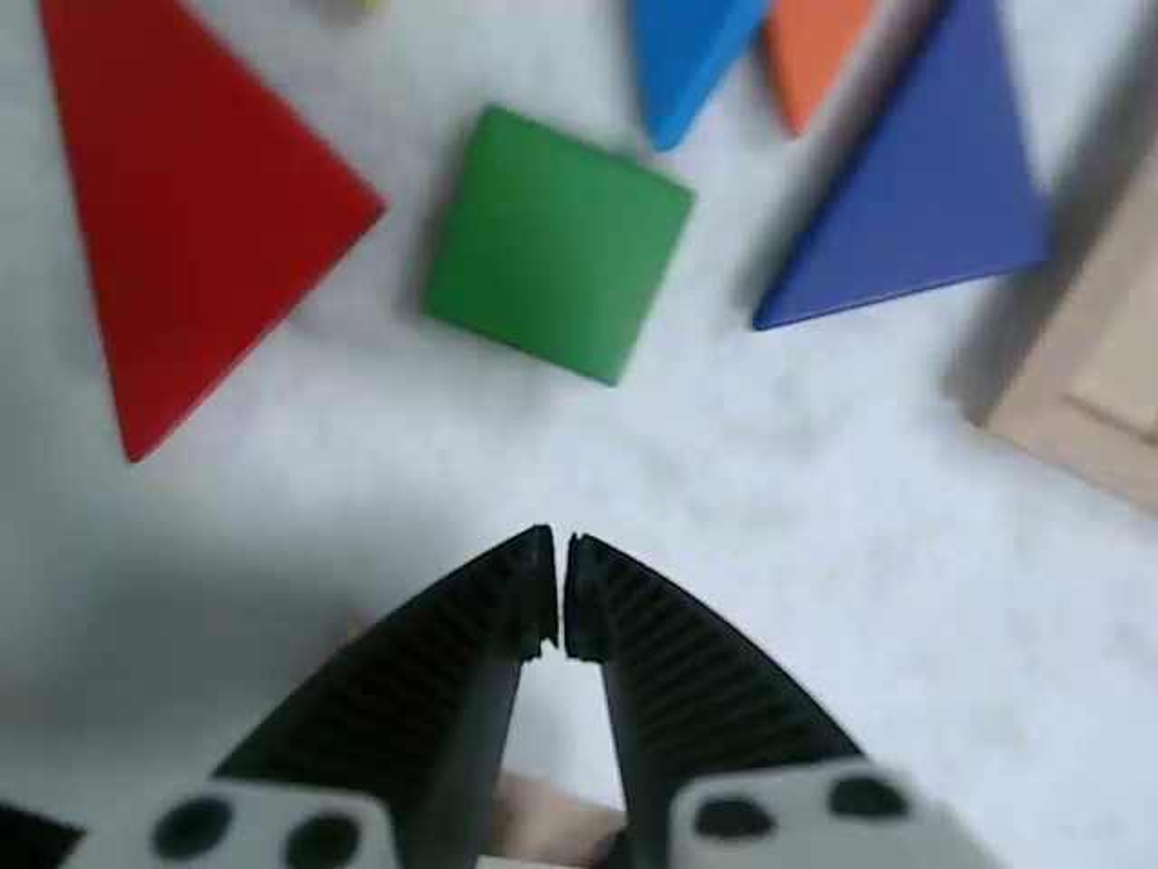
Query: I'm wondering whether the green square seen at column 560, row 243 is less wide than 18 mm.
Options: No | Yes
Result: No
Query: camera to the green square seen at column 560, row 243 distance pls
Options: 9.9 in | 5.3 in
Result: 5.3 in
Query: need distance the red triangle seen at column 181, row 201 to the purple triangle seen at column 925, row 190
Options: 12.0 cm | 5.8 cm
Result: 12.0 cm
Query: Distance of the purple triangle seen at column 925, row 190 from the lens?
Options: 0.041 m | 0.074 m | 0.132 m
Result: 0.132 m
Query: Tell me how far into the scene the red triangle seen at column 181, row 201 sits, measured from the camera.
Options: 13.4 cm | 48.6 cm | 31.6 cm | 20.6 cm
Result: 13.4 cm
